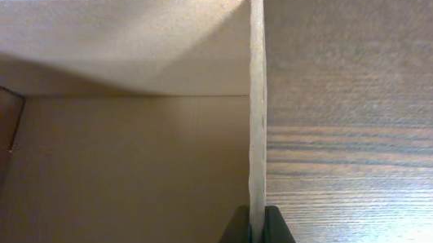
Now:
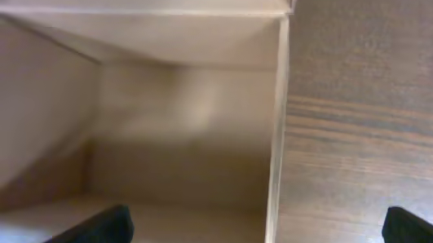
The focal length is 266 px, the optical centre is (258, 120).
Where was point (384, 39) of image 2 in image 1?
[347, 46]
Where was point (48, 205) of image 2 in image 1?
out of view
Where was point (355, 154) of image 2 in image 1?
[331, 186]
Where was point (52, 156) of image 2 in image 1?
out of view
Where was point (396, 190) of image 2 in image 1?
[383, 221]
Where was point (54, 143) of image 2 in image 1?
out of view
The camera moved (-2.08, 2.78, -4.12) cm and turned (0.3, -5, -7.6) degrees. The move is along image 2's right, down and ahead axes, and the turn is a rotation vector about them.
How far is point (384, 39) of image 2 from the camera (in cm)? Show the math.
In image 1: (347, 46)
Lens distortion: small
Corrected for the turn = (347, 46) rotated by (-0.3, 5, 7.6) degrees = (383, 59)
Parallax in y = 59 - 39 = 20 px
Pixels from centre = 59 - 120 = -61 px
Depth = (focal length × move down - pixels from centre × move ahead) / parallax = (266 × 2.78 - (-61) × (-4.12)) / 20 = (739.48 - 251.32) / 20 = 488.16 / 20 = 24.4 cm
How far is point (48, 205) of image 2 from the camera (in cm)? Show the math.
In image 1: out of view, so can't triangulate
Depth ≈ 20.6 cm
